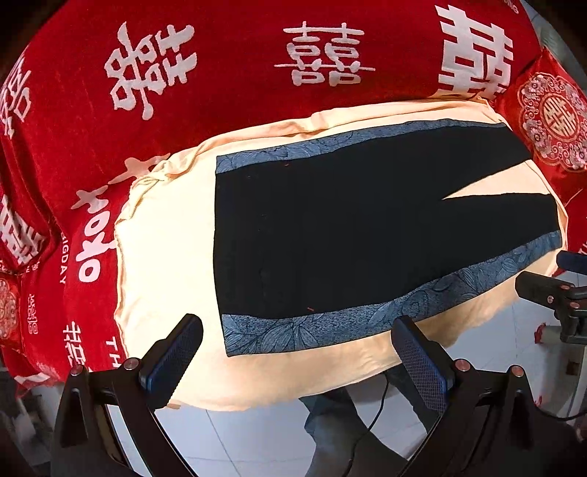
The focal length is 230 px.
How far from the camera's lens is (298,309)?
12.47 inches

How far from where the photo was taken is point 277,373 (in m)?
0.32

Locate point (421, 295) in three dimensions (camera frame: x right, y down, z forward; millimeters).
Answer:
(191, 71, 304)

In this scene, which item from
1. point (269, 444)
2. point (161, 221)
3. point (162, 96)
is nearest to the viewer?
point (162, 96)

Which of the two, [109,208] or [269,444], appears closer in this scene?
[109,208]

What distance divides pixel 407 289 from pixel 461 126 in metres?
0.43

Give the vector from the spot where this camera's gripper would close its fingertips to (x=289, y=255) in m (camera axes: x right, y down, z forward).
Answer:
(-0.009, -0.026, 0.209)

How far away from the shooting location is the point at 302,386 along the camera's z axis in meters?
0.31

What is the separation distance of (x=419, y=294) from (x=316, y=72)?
43.9 cm

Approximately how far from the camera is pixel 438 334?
1.016 ft

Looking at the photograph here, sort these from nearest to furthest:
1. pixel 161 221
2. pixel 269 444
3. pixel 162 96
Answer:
pixel 162 96, pixel 161 221, pixel 269 444

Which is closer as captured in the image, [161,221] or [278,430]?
[161,221]

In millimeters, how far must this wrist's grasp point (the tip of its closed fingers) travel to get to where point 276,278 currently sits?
203

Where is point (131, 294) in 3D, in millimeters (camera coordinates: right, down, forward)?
(-323, 89, 357)

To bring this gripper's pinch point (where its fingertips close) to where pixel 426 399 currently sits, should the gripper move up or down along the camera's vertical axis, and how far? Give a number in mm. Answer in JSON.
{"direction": "down", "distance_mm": 26}

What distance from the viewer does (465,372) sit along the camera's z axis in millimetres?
59

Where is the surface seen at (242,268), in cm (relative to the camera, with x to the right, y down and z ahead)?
(-8.2, 2.9, 33.9)

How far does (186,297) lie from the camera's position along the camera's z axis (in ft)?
1.16

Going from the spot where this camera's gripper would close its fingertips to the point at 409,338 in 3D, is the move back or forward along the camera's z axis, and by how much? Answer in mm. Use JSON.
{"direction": "back", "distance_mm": 39}

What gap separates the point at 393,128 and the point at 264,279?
392mm

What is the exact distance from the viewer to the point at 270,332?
0.31 meters

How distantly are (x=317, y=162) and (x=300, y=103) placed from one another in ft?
0.48

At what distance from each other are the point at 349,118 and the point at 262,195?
260 millimetres

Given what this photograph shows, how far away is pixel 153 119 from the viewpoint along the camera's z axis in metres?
0.33

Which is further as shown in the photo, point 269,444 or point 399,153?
point 269,444

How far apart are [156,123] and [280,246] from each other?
352 millimetres

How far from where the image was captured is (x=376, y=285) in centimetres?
31.4
